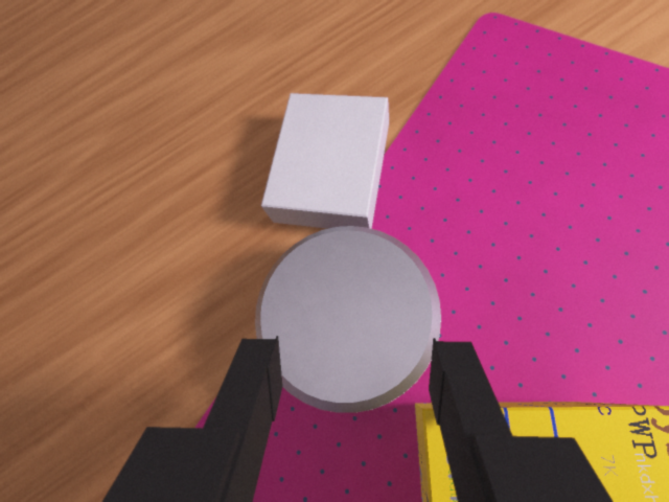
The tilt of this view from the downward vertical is 21 degrees.
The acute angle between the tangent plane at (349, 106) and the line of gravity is 90 degrees.
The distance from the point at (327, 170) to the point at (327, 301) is 0.07m.
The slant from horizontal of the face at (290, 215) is 90 degrees.
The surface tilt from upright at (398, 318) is 90 degrees.
